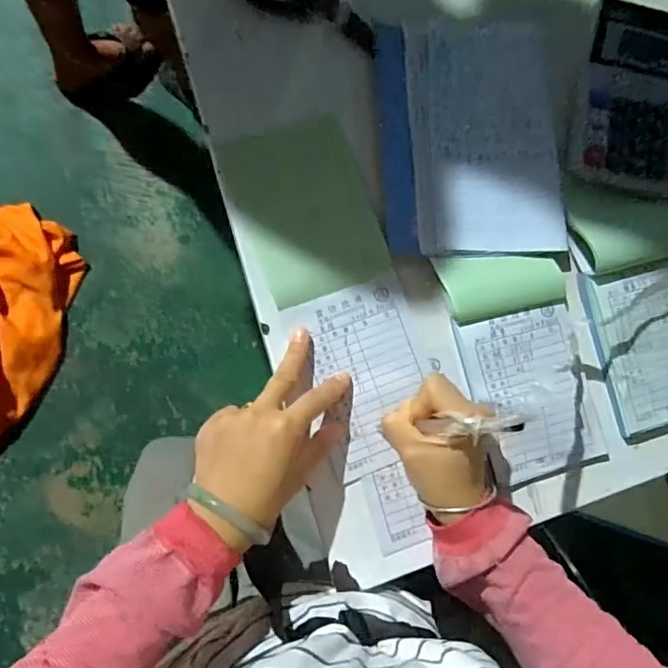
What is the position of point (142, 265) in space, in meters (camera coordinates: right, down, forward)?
(-0.447, -0.161, 1.229)

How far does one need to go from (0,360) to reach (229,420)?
3.189 feet

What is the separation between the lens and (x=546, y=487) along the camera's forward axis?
1.463 feet

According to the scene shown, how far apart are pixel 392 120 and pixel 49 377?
1.031 m

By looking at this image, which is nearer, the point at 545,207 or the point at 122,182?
the point at 545,207

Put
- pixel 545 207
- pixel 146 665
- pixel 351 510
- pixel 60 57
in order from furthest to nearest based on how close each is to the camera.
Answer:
pixel 60 57 → pixel 545 207 → pixel 351 510 → pixel 146 665

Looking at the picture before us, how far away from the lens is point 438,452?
37.0cm

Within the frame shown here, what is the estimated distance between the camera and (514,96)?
46.7 centimetres

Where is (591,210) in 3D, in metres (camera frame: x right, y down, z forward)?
(0.229, -0.109, 0.467)

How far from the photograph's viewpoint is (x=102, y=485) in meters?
1.178

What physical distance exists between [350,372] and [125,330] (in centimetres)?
92.2

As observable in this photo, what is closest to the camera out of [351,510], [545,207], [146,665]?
[146,665]

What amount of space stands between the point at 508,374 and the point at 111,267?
103.1 cm

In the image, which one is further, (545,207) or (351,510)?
(545,207)

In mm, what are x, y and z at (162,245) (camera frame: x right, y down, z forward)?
(-413, -213, 1265)

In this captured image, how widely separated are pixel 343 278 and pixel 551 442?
22.4 cm

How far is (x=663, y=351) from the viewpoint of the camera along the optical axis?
46.3cm

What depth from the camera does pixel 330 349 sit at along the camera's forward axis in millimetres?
430

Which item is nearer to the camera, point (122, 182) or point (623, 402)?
point (623, 402)

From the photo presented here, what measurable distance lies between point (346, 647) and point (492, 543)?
0.123 metres

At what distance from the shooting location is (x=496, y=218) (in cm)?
46.2

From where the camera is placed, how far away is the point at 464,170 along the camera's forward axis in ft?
1.509

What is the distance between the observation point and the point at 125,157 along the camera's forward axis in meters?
1.259
